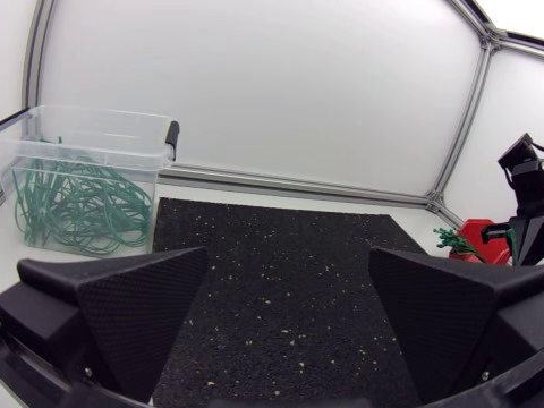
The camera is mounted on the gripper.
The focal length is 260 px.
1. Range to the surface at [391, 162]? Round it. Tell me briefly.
Depth: 77 centimeters.
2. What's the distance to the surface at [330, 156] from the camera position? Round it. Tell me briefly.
Its depth is about 69 centimeters.
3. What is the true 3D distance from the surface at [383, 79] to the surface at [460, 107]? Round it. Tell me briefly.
Roughly 43 centimeters.
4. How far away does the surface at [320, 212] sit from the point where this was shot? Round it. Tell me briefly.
About 60 centimeters.
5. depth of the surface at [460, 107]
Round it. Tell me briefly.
I'd say 73 centimeters.
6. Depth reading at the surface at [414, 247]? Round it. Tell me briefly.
The depth is 56 centimeters.
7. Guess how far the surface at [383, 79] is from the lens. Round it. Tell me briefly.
Looks like 61 centimeters.
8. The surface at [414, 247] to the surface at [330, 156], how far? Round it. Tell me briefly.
Approximately 34 centimeters.
